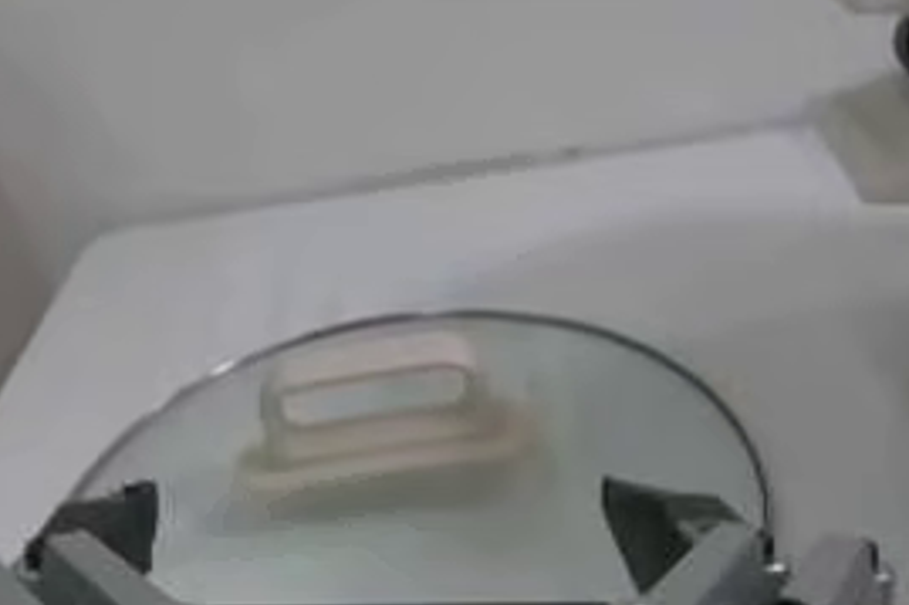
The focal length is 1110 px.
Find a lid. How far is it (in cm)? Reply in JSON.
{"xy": [376, 464], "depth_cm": 42.5}
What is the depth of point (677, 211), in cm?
63.3
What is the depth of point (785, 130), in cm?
70.5
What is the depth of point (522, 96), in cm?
72.3
